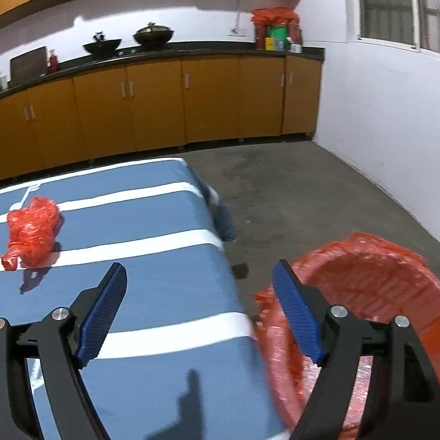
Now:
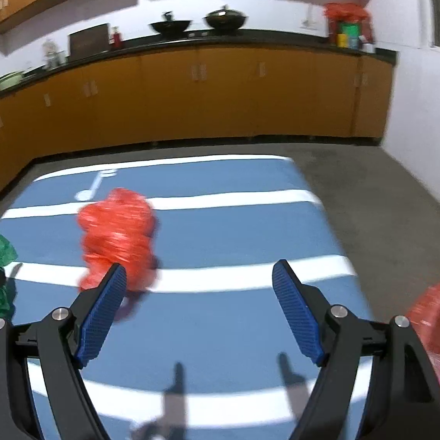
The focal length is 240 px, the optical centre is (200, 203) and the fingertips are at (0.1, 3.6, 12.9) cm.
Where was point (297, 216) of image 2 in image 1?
[173, 203]
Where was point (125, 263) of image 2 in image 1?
[33, 245]
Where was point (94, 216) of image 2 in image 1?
[17, 217]
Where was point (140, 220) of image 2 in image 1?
[48, 217]
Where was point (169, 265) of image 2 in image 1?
[66, 248]
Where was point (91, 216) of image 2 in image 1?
[15, 217]
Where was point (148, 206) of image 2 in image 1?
[55, 206]
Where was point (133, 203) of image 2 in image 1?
[46, 206]
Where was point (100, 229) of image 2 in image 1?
[19, 224]
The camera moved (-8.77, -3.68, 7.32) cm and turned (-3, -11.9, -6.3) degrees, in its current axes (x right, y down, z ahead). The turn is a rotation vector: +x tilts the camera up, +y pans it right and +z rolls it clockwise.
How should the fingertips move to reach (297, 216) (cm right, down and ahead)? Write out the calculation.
Match in image 1: (173, 203)
Lens distortion: too large to triangulate
Depth by eye ≈ 29.2 cm
Right of the camera ≈ 12.5 cm
Down from the camera ≈ 1.7 cm
From the fingertips = (right, down, depth) - fingertips = (12.5, 1.7, 29.2) - (0.1, 3.6, 12.9) = (12.4, -1.9, 16.3) cm
Would the fingertips close on that exact spot? no
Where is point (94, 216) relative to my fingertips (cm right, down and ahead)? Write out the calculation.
Match in image 1: (17, 217)
Lens distortion: too large to triangulate
Depth by eye ≈ 26.6 cm
Right of the camera ≈ -12.7 cm
Down from the camera ≈ 1.6 cm
From the fingertips = (right, down, depth) - fingertips = (-12.7, 1.6, 26.6) - (0.1, 3.6, 12.9) = (-12.8, -2.0, 13.7) cm
Would the fingertips close on that exact spot? no
